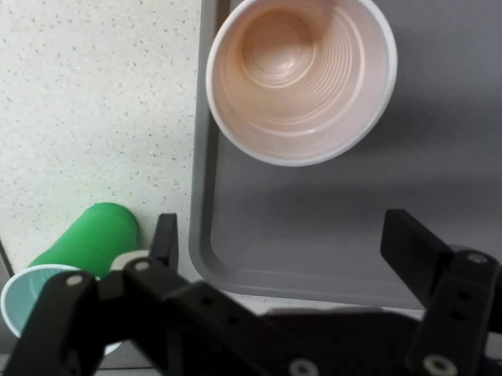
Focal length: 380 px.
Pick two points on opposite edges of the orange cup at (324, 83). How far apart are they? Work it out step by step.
Real size ≈ 9.2 cm
Opposite edges: (206, 83), (395, 83)
Size in the image = 395 - 206 = 189 px
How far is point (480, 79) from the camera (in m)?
0.298
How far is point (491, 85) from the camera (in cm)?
30.0
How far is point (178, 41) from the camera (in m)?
0.299
